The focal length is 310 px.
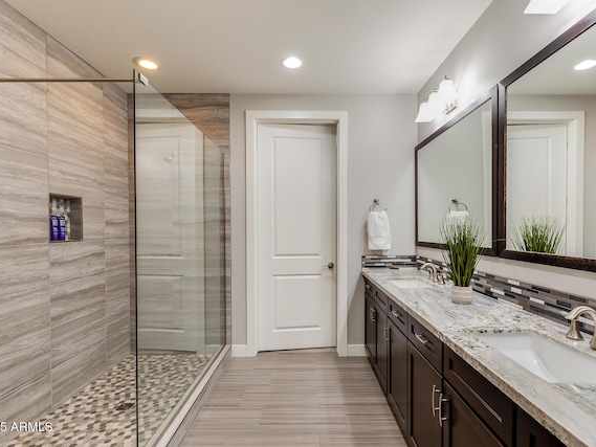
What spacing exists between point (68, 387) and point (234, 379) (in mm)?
1178

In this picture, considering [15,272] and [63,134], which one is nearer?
[15,272]

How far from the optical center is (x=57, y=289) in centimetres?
222

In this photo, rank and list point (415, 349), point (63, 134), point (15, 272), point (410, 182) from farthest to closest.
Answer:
point (410, 182) → point (63, 134) → point (15, 272) → point (415, 349)

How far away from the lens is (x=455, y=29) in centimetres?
200

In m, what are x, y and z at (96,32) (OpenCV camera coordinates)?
(-1.36, -1.29, 2.16)

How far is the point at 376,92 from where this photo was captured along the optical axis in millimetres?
2990

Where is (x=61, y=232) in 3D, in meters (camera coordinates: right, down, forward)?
(-1.69, 0.07, 2.29)

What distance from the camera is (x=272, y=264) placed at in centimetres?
318

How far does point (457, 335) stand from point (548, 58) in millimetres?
1276

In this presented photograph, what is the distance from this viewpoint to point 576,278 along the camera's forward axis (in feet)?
3.94

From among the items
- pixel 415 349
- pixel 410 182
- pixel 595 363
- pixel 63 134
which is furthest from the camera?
pixel 410 182

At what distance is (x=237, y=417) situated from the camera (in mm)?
2149

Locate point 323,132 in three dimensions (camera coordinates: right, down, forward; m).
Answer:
(0.27, -0.95, 3.20)

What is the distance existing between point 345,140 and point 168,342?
7.46ft

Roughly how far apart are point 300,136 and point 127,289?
2.22 meters

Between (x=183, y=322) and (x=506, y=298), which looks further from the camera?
(x=183, y=322)

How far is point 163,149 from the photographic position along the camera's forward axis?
1801 millimetres

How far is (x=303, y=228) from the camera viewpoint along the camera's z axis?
3.18 metres

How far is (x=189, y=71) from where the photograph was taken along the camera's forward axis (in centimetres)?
266

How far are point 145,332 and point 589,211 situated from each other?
2.03 meters

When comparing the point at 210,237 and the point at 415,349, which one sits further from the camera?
the point at 210,237

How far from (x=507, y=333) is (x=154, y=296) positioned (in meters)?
1.70
